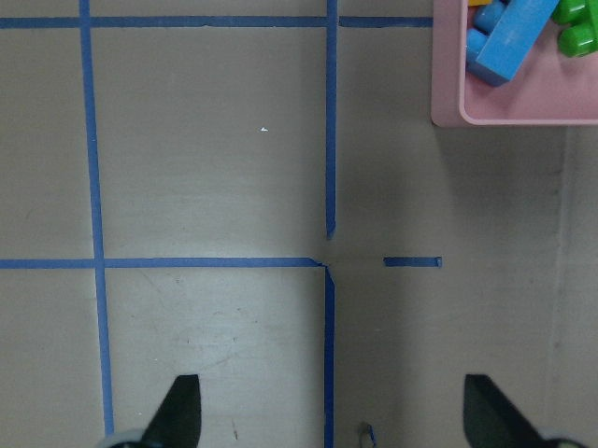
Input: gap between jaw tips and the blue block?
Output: Approximately 365 mm.
